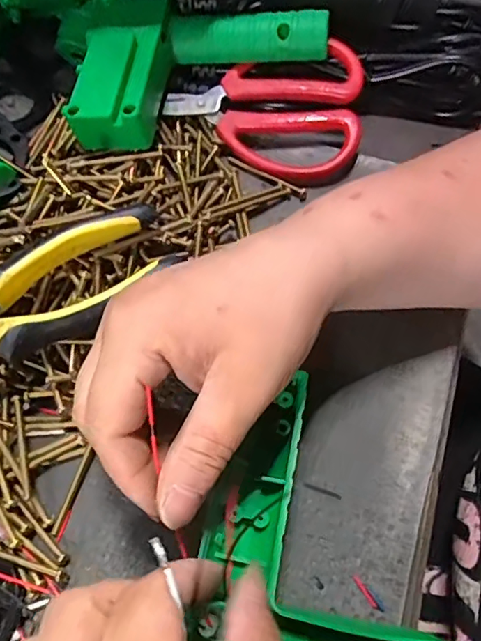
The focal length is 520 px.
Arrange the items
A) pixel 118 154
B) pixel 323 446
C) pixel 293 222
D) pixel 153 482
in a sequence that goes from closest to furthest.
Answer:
pixel 153 482 < pixel 293 222 < pixel 323 446 < pixel 118 154

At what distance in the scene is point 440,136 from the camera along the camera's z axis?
1.205ft

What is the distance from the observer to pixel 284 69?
1.147 feet

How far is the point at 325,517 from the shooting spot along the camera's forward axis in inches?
9.46

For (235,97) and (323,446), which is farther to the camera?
(235,97)

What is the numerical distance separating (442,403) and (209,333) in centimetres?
14.7

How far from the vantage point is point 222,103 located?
0.354 meters

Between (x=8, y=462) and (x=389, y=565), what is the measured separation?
0.609 feet

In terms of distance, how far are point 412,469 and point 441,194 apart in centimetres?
12.8

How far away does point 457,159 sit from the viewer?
9.61 inches

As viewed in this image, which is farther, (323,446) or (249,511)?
(323,446)

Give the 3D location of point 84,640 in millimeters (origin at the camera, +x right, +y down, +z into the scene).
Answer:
(-47, 98, 150)

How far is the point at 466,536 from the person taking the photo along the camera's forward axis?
9.30 inches

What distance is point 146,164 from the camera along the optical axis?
1.081 feet

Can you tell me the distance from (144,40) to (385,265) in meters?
0.223

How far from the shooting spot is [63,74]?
399 mm

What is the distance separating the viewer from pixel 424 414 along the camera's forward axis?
0.855 ft

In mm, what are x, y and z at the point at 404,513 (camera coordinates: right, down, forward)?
(79, 94, 239)

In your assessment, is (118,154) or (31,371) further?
(118,154)

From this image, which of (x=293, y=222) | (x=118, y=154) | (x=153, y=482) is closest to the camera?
(x=153, y=482)

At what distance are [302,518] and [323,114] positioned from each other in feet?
0.800

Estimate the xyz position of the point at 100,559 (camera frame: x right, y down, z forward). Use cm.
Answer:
(-6.6, 11.4, 23.6)

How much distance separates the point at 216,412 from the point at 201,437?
0.011 meters
